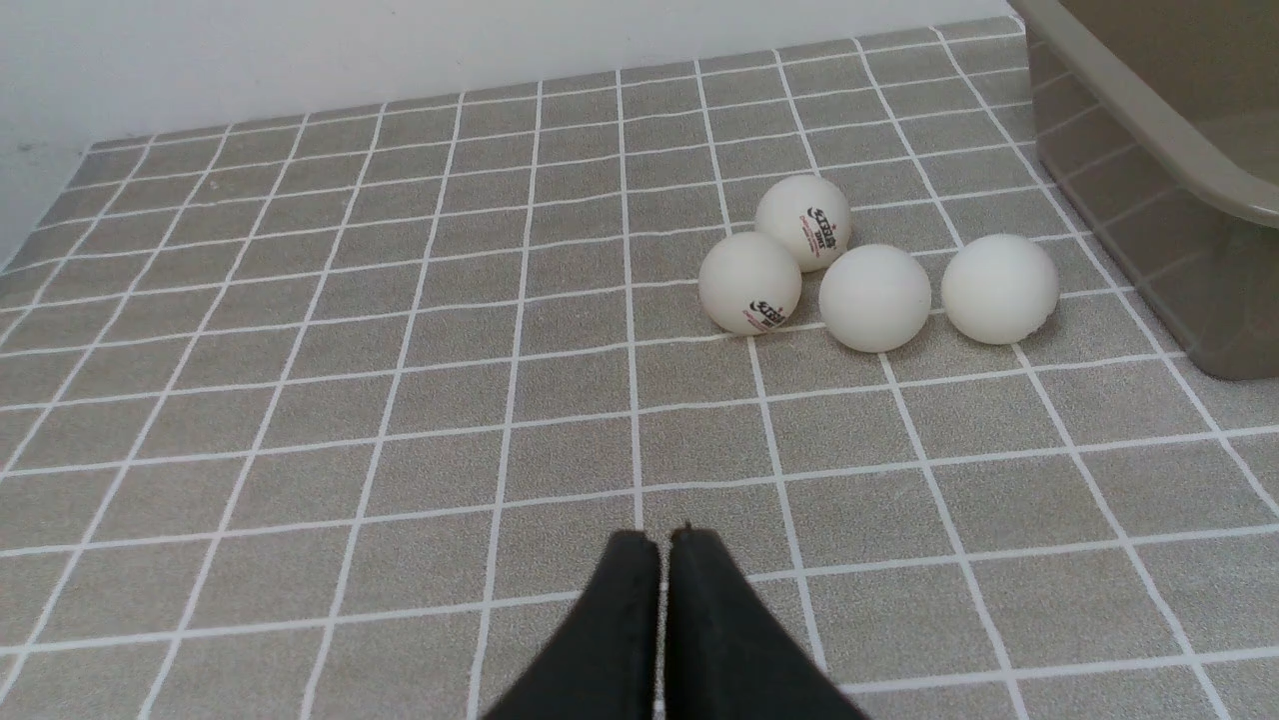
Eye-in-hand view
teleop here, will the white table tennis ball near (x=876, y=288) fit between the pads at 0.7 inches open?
No.
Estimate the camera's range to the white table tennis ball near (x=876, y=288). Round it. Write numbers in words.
Thirteen inches.
